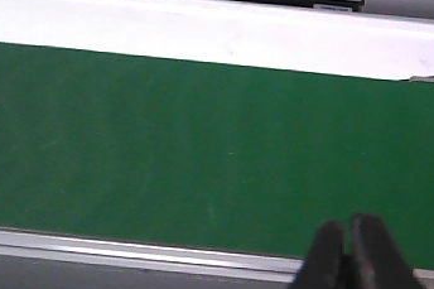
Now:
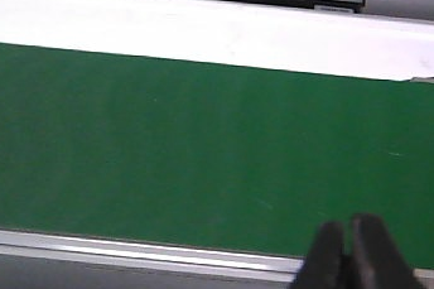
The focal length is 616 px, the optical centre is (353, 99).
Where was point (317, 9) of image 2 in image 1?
[316, 8]
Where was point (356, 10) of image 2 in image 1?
[355, 9]
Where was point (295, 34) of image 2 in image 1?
[294, 33]
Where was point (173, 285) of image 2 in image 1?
[171, 286]
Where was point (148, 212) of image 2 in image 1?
[146, 212]
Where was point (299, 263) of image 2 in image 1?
[299, 263]
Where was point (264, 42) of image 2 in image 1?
[263, 41]
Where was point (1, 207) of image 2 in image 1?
out of view
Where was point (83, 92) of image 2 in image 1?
[81, 92]
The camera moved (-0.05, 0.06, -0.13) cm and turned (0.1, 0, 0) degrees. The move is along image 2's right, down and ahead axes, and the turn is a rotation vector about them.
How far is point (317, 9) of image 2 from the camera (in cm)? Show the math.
Match in image 1: (316, 8)
Lens distortion: small
Without the rotation = (316, 8) rotated by (-0.1, 0, 0) degrees = (316, 9)
Shift in x = 316 − 317 = -1 px, too small to triangulate
Estimated depth ≈ 58.3 cm
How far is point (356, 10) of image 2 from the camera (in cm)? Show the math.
Match in image 1: (355, 9)
Lens distortion: small
Without the rotation = (355, 9) rotated by (-0.1, 0, 0) degrees = (355, 10)
Shift in x = 355 − 356 = -1 px, too small to triangulate
Estimated depth ≈ 58.6 cm
